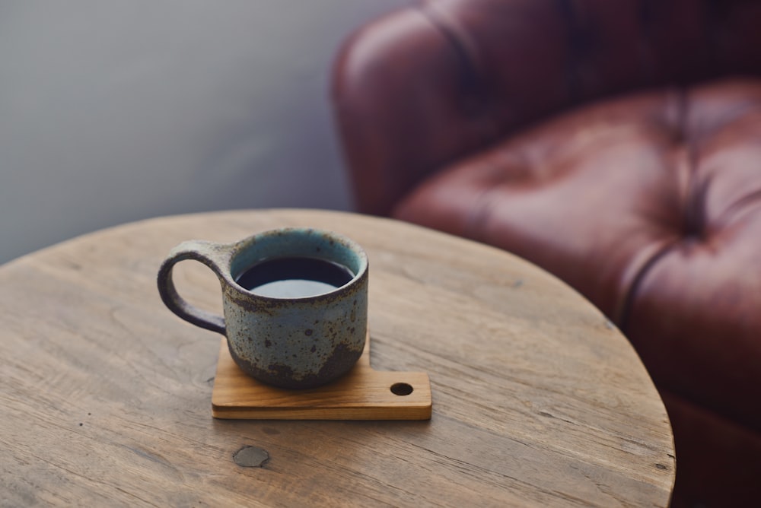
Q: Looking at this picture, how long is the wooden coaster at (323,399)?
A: 13.1 cm
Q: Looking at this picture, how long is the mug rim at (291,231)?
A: 8.6 cm
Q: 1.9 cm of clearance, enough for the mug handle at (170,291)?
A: no
